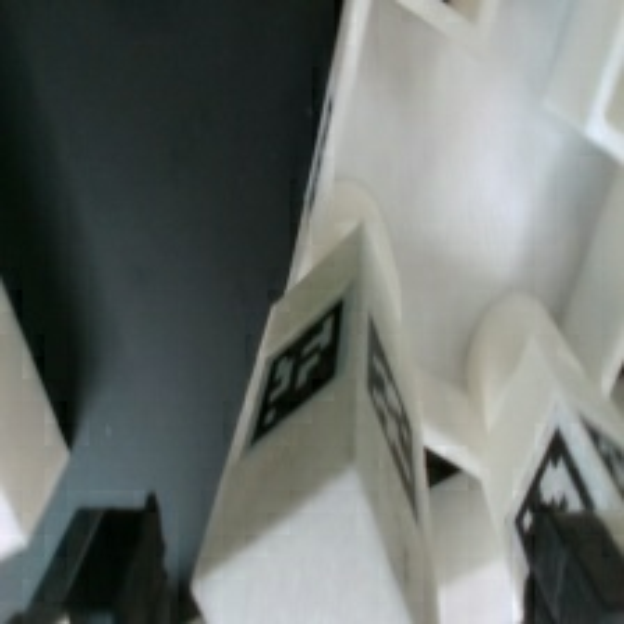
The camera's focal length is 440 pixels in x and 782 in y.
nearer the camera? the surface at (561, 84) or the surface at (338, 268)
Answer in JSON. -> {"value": "surface at (338, 268)"}
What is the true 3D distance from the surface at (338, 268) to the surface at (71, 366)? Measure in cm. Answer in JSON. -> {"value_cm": 12.1}
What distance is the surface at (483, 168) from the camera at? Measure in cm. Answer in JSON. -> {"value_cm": 15.5}
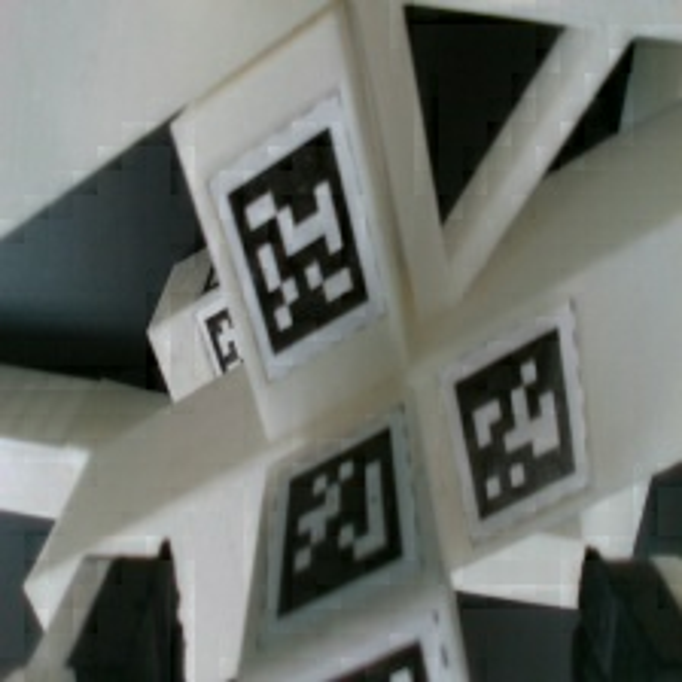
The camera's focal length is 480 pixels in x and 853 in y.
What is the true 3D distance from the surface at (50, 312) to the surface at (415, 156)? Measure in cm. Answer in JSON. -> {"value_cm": 17.8}
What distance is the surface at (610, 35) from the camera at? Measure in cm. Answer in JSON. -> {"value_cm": 8.2}
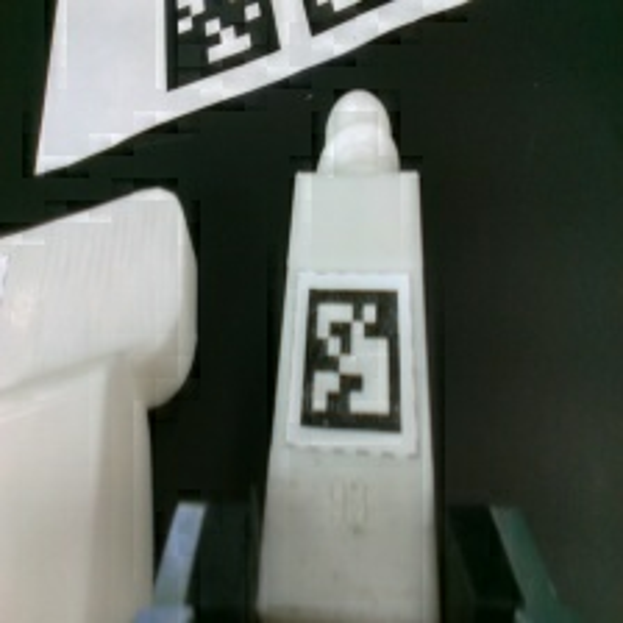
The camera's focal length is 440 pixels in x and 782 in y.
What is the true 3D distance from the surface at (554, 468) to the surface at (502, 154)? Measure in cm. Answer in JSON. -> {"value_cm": 6.6}
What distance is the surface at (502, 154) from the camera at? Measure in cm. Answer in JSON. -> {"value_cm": 15.1}
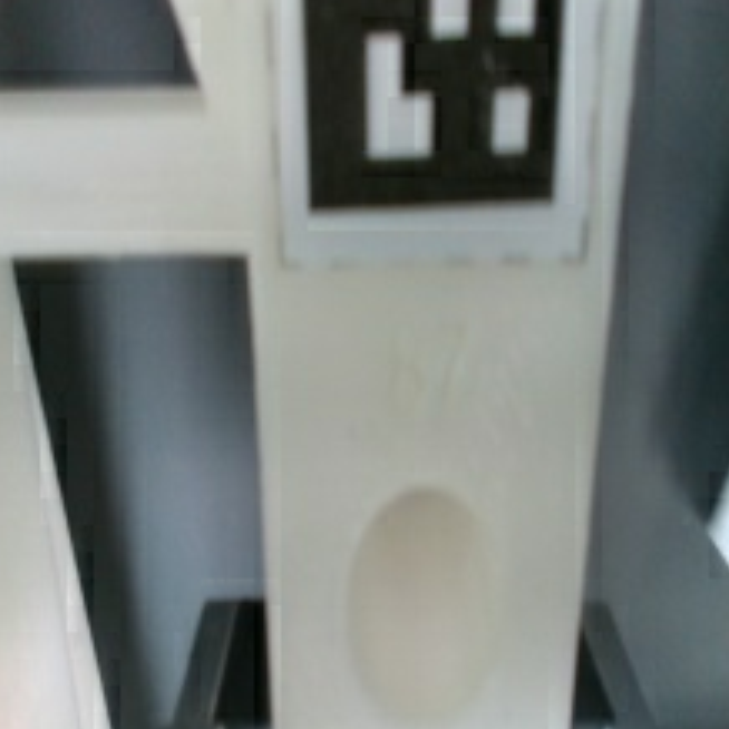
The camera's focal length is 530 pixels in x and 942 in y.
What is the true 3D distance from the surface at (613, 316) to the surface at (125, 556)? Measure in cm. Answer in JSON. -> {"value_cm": 14.1}
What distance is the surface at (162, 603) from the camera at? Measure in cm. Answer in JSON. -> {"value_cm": 15.8}
